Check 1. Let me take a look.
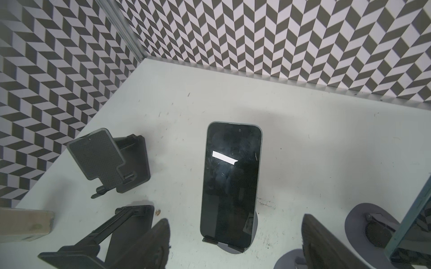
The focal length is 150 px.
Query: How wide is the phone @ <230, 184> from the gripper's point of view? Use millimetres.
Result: Around 69 mm
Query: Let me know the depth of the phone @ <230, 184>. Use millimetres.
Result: Around 189 mm
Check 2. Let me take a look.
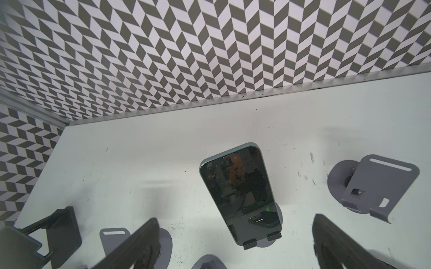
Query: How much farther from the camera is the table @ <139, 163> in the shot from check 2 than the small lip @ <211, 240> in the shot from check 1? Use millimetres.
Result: 201 mm
